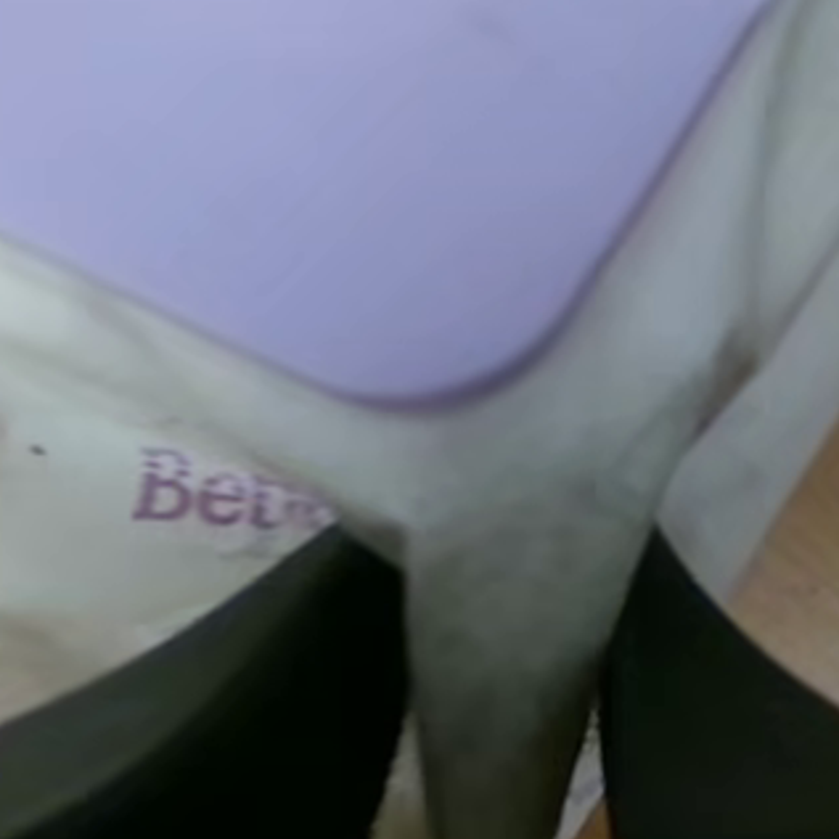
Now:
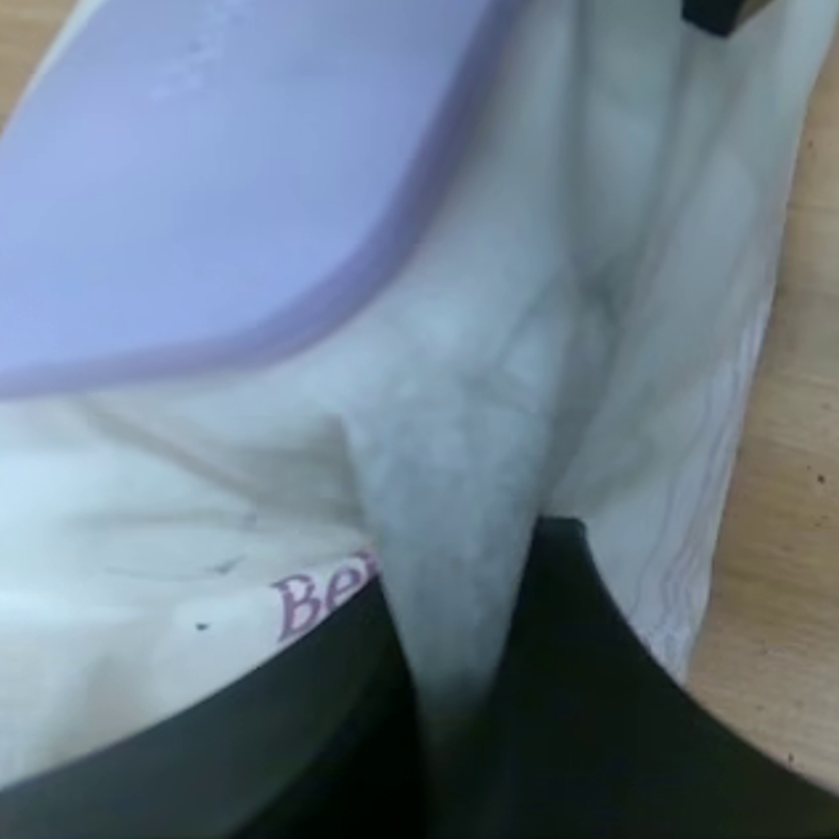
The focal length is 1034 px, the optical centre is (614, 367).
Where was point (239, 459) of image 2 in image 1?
moved
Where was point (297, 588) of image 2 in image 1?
moved
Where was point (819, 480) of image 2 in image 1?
out of view
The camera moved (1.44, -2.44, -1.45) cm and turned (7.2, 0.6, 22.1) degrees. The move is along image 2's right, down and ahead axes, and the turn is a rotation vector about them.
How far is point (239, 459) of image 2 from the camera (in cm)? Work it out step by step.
Same point in image 1: it moved, so can't triangulate
Depth by eye ≈ 10.0 cm
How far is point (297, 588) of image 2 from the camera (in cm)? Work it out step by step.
Same point in image 1: it moved, so can't triangulate
Depth by eye ≈ 11.1 cm
